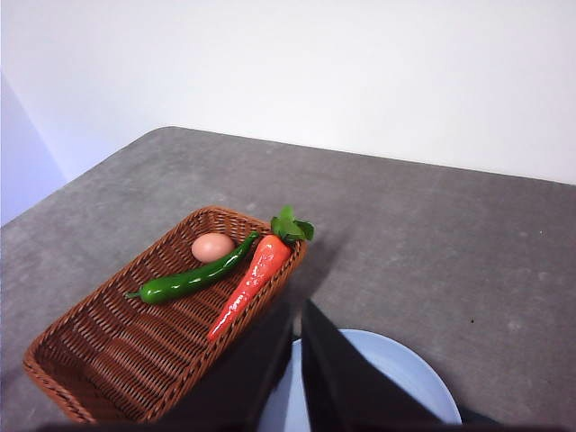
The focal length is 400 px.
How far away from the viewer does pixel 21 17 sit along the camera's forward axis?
100.2 centimetres

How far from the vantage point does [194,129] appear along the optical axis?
96.9 cm

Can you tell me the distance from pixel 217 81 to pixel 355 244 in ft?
1.566

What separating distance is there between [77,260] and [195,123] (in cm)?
43.0

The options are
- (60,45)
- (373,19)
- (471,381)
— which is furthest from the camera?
(60,45)

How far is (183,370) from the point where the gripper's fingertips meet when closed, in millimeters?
360

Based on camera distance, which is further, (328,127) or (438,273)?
(328,127)

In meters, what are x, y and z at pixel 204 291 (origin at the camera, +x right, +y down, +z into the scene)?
(-0.116, 0.098, 0.520)

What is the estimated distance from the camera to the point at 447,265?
0.511 m

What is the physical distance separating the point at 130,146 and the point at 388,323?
755mm

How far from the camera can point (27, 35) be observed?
1.036 meters

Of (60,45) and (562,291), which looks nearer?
(562,291)

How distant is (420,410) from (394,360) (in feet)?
1.176

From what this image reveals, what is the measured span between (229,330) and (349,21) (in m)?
0.487

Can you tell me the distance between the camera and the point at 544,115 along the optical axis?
0.563m

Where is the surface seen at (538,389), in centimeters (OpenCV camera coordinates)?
(22.5, 16.2, 37.6)

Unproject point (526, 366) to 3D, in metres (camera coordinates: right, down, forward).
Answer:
(0.224, 0.148, 0.395)

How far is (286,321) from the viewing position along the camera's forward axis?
0.103m

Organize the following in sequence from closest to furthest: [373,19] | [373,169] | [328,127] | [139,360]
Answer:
1. [139,360]
2. [373,19]
3. [373,169]
4. [328,127]

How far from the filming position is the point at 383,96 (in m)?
0.669

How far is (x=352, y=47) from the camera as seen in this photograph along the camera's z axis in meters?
0.644

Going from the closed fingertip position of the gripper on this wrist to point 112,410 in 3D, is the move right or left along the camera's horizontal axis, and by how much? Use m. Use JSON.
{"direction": "left", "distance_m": 0.179}

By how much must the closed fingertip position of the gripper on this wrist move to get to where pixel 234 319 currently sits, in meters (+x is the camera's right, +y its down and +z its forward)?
(-0.063, 0.077, 0.288)

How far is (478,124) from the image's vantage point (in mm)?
618

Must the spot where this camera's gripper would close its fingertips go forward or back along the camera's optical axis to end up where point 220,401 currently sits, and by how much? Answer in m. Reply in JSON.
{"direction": "back", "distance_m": 0.053}

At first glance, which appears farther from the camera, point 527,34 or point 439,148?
point 439,148

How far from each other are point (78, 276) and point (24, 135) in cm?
96.8
